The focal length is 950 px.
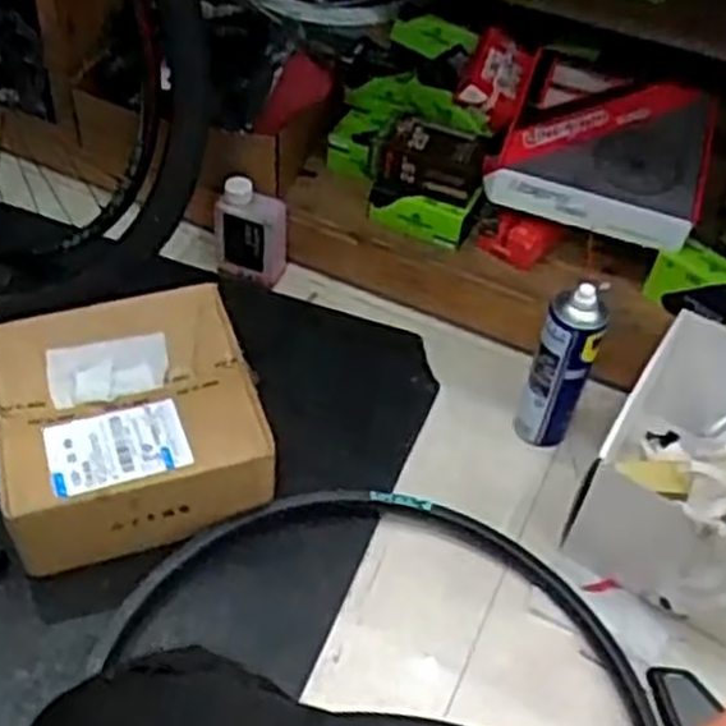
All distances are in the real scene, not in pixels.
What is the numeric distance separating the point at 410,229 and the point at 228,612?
1.810ft

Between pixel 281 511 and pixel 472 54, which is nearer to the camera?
pixel 281 511

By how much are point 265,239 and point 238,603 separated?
493 millimetres

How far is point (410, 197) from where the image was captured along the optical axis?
1.246 m

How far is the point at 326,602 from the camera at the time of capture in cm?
104.5

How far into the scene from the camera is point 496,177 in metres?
1.206

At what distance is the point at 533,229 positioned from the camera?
48.39 inches

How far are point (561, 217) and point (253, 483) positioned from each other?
0.523m

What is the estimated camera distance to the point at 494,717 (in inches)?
38.96

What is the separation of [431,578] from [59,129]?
80.0 centimetres

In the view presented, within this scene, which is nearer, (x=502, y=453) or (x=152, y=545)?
(x=152, y=545)

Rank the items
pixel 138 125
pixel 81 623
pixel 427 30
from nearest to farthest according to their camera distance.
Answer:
pixel 81 623, pixel 138 125, pixel 427 30

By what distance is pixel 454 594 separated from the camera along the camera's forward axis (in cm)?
105.0

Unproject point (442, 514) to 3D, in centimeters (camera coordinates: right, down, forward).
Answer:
(9.0, 17.0, 108.1)

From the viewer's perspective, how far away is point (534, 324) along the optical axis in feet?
4.141

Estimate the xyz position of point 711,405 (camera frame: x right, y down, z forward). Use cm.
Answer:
(42.3, 5.2, 117.4)

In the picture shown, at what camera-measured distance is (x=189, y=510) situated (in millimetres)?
1017

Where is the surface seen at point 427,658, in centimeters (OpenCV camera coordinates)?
(6.7, 30.7, 100.3)

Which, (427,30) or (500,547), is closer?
(500,547)

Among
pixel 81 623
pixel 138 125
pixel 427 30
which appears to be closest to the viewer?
pixel 81 623

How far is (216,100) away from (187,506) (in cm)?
52.0

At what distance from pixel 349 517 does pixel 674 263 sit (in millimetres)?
510

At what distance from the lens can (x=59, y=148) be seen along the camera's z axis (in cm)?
132.2
